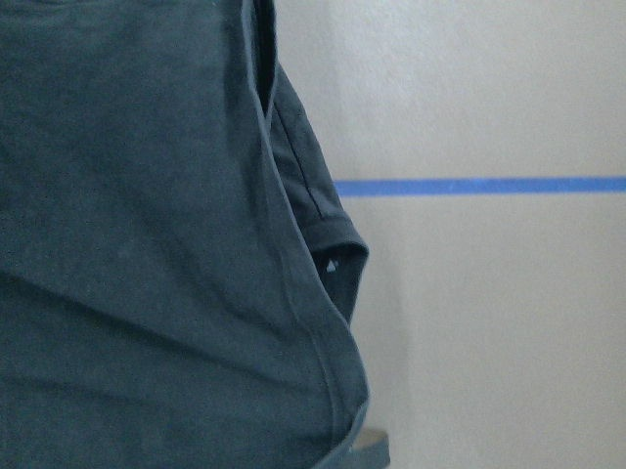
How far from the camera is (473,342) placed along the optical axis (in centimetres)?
25.5

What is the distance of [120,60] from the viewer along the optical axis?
0.238 m

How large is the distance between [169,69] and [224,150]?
0.054 meters

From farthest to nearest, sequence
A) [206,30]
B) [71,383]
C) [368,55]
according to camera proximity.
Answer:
[368,55] > [206,30] > [71,383]

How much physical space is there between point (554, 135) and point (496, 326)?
12.2cm

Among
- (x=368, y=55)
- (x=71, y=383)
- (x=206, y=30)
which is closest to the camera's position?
(x=71, y=383)

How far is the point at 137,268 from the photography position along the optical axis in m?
0.220

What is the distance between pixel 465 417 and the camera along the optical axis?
249 millimetres

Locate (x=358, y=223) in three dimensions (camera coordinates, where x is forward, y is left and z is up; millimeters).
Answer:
(255, -25, 6)

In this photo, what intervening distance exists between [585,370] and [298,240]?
0.615 feet

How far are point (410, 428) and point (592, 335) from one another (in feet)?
0.396

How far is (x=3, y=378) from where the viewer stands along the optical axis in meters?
0.212

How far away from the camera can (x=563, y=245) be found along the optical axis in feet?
0.877

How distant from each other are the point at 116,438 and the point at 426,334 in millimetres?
167

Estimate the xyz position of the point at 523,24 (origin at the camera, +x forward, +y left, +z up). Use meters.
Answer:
(0.281, -0.130, 0.130)

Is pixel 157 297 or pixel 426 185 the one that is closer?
pixel 157 297

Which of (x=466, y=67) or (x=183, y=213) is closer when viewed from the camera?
(x=183, y=213)

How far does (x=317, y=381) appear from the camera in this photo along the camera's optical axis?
0.223 m

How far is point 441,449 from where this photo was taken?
0.246 metres

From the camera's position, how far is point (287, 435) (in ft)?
0.720

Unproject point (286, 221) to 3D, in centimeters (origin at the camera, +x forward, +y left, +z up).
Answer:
(21.3, 1.3, 0.6)

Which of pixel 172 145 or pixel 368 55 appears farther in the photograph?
pixel 368 55

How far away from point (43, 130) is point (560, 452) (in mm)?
329
